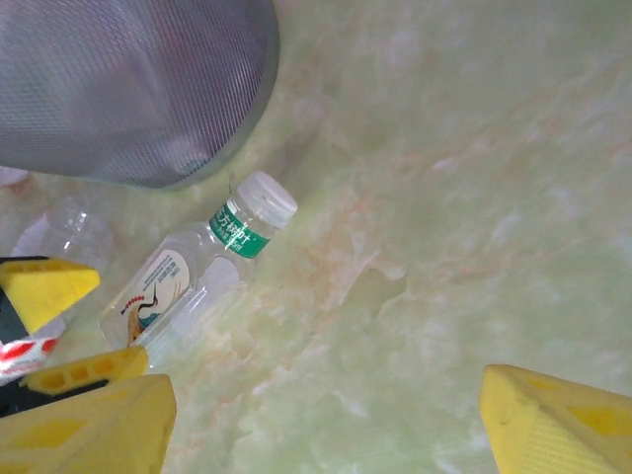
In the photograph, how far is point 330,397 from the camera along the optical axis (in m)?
0.262

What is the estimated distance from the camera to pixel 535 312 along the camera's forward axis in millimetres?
219

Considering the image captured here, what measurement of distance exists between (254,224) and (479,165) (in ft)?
0.481

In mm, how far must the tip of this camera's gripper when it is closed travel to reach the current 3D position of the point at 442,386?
169

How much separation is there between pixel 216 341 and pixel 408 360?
0.490 feet

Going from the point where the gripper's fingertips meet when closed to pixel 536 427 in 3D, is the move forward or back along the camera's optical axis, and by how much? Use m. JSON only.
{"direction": "back", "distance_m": 0.023}

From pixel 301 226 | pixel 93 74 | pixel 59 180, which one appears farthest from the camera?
pixel 59 180

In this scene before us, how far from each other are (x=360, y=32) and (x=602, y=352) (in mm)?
255

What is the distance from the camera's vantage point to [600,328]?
0.206 m

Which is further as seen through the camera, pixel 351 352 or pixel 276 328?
pixel 276 328

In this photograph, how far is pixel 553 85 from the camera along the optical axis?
22.6cm

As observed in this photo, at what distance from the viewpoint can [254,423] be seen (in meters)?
0.283

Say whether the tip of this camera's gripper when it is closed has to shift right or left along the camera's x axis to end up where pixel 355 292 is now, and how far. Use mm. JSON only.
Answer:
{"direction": "right", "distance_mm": 23}

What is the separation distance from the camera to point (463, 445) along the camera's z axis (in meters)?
0.227

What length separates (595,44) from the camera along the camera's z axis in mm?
219

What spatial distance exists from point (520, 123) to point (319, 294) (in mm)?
169

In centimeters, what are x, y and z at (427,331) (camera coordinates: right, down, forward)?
(6.8, 5.9, 24.1)

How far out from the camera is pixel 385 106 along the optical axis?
0.266 meters

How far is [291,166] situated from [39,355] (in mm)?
300

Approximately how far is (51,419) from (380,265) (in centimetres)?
20.7

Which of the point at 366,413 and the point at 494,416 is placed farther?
the point at 366,413

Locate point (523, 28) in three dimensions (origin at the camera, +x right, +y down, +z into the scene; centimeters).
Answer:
(12.7, -13.0, 23.5)

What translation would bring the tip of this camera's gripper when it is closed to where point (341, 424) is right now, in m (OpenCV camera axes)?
(0.013, 0.089, 0.164)

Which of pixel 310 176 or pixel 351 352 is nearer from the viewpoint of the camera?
pixel 351 352

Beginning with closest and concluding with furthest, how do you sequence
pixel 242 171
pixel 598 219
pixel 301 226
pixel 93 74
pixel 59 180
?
pixel 93 74
pixel 598 219
pixel 301 226
pixel 242 171
pixel 59 180

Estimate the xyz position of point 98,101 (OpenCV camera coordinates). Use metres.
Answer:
(-0.115, -0.071, 0.198)

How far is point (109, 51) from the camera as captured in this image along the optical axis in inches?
7.15
